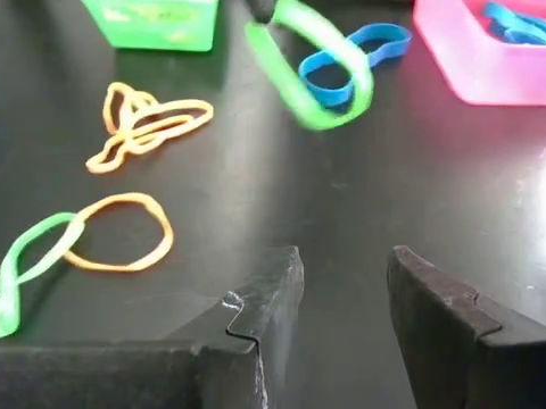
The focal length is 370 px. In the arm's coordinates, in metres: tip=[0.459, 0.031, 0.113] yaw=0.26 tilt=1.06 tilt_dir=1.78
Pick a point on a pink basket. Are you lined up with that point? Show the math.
Pink basket: at (499, 73)
Going straight down, the gripper lands at: (314, 372)
Offset right in the picture ≈ 0.156 m
Offset up in the picture ≈ 0.234 m
Picture right, in the arm's axes = (cos(yaw), sin(yaw)) = (cos(0.26), sin(0.26)) = (0.966, 0.257)
Picture up, in the arm's axes = (-sin(yaw), cos(yaw)) = (-0.257, 0.966)
Move = offset right × picture right + offset up × picture up = 0.156 × (0.966, 0.257) + 0.234 × (-0.257, 0.966) = (0.091, 0.266) m
New position = tip + move = (0.459, 0.031) + (0.091, 0.266) = (0.550, 0.297) m
Distance to move = √(0.091² + 0.266²) = 0.281 m
Lined up (within 0.02 m)? 0.281 ≥ 0.02, so no
